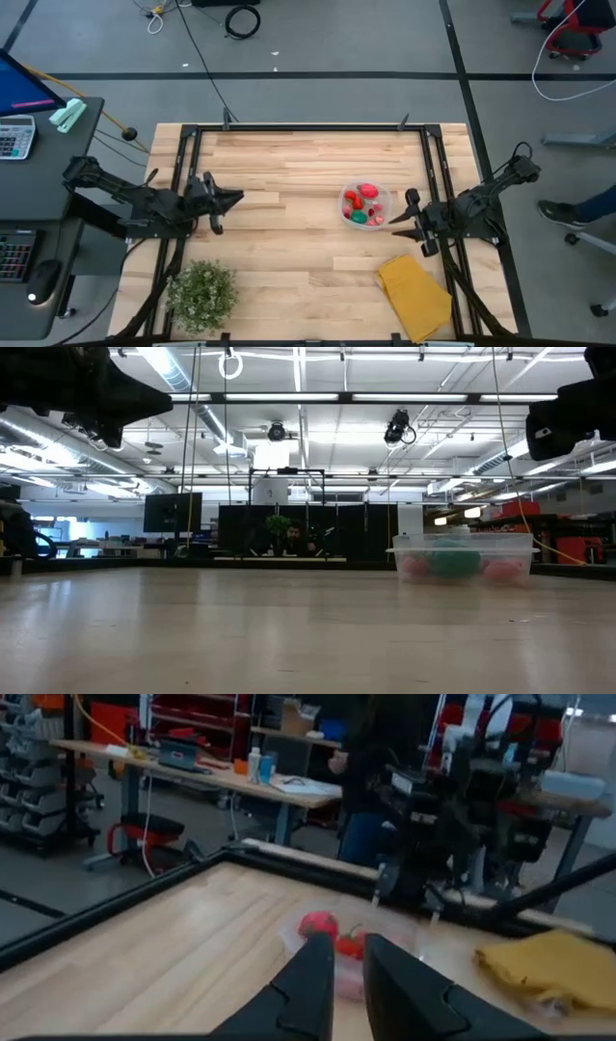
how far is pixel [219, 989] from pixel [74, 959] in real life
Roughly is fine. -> 7 inches
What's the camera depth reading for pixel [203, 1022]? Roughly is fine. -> 15 inches
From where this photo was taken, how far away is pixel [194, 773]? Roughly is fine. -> 88 inches
